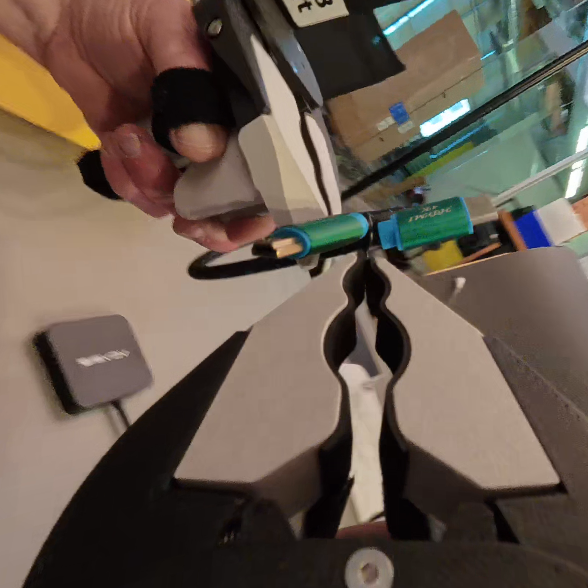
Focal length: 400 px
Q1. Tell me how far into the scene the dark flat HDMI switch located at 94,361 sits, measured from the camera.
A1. 0.302 m.

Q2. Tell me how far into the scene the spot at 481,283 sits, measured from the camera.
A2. 0.524 m.

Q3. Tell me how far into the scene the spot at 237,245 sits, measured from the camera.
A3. 0.210 m.

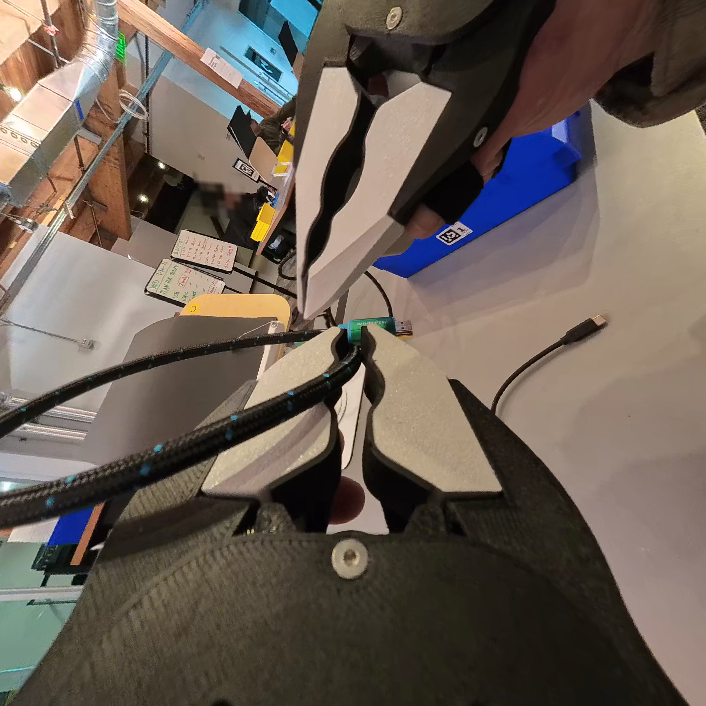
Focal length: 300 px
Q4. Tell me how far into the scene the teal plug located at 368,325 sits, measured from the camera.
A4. 0.123 m.

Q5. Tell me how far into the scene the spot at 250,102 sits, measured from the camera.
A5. 3.765 m.

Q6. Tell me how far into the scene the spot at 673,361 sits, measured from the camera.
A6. 0.208 m.

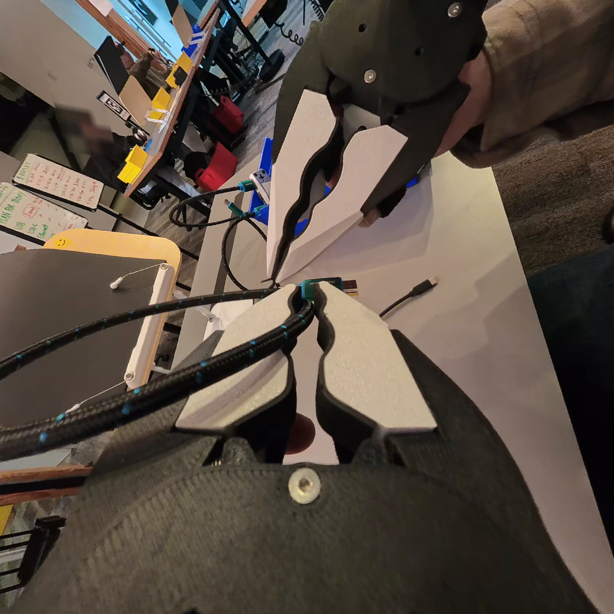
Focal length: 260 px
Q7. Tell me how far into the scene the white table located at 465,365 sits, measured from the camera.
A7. 0.271 m.

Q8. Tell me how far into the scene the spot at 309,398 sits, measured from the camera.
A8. 0.380 m.

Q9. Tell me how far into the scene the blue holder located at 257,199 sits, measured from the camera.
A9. 0.504 m.

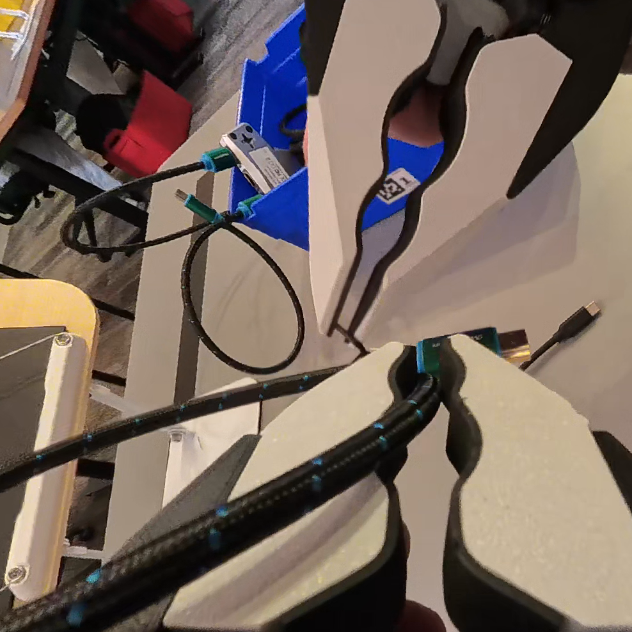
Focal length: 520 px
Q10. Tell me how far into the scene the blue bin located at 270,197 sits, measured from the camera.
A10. 0.490 m.

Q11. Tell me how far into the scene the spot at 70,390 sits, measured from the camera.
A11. 0.478 m.

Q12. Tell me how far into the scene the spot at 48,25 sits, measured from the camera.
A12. 2.688 m.

